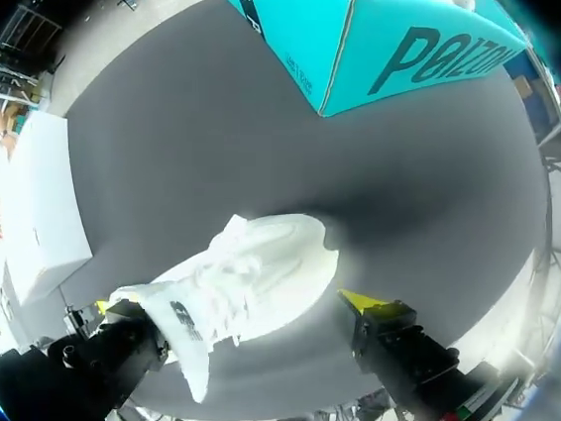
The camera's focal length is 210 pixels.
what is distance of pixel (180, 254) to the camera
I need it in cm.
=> 21.7
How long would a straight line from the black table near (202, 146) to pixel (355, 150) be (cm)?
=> 16.2
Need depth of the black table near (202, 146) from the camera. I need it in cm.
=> 20.9
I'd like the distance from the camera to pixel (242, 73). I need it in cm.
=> 20.3
